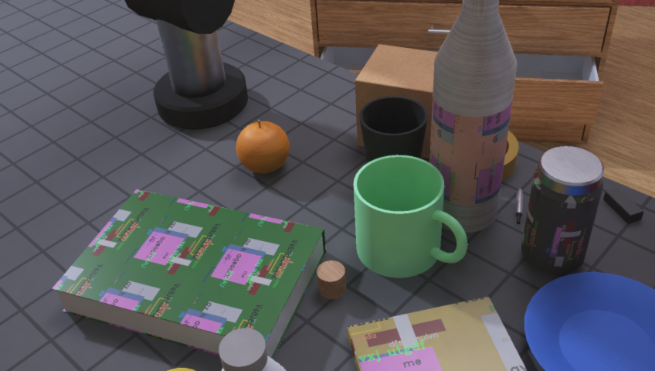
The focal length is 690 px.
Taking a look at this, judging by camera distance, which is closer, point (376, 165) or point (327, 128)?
point (376, 165)

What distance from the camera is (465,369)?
595 millimetres

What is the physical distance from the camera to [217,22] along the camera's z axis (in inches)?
33.55

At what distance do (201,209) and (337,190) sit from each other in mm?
160

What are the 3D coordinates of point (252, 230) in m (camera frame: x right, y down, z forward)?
(-0.077, 0.046, 0.714)

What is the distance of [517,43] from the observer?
203.4cm

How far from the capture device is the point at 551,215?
638mm

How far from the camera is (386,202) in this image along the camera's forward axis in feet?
2.44

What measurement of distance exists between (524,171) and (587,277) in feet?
0.61

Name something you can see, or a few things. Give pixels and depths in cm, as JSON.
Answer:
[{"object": "cylinder", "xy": [331, 280], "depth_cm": 66.7}, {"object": "book", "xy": [193, 272], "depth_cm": 67.4}, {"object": "mug", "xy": [404, 231], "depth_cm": 65.6}, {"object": "plug", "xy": [519, 205], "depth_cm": 75.8}]

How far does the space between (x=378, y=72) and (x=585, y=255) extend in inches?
12.18

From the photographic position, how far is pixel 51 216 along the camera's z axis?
31.58 inches

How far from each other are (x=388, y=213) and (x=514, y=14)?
59.25 inches

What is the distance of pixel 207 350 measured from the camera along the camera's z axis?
0.64 m

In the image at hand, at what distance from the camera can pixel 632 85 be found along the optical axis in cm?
247.1

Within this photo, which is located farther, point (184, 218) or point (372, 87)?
point (372, 87)

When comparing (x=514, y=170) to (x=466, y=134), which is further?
(x=514, y=170)

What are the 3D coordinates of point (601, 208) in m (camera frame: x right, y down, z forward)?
(0.299, 0.025, 0.757)
